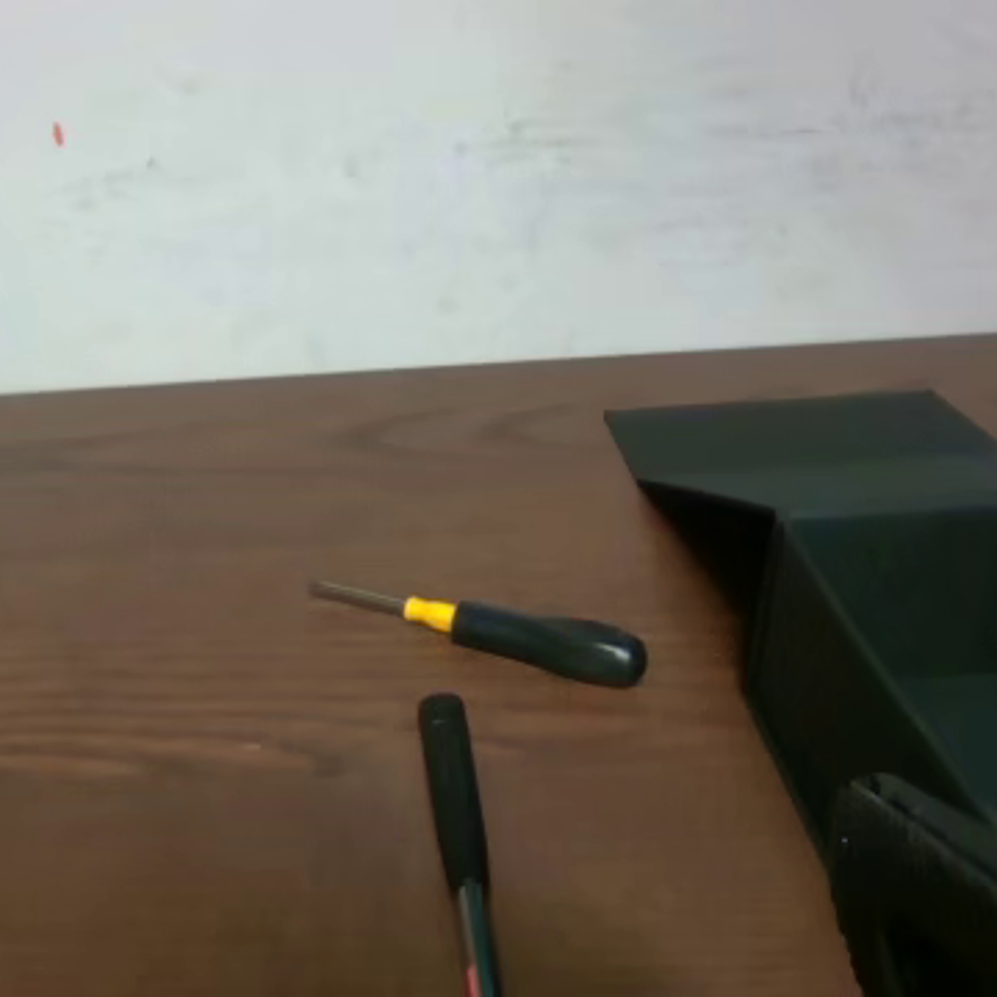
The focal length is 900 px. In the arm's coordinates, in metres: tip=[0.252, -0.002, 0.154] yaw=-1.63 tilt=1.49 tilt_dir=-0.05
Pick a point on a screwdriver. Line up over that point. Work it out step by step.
Screwdriver: pixel (580, 649)
Spot straight below the gripper: below the picture
Error right in the picture ≈ 0.059 m
Error up in the picture ≈ 0.203 m
Picture right, in the arm's axes = (cos(yaw), sin(yaw)) = (cos(-1.63), sin(-1.63)) = (-0.059, -0.998)
Picture up, in the arm's axes = (-sin(yaw), cos(yaw)) = (0.998, -0.059)
Move = error right × picture right + error up × picture up = 0.059 × (-0.059, -0.998) + 0.203 × (0.998, -0.059) = (0.199, -0.071) m
Target = tip + move = (0.252, -0.002) + (0.199, -0.071) = (0.451, -0.073) m
Distance to move = √(0.199² + (-0.071)²) = 0.211 m
Lined up already (within 0.02 m)? 0.211 ≥ 0.02, so no
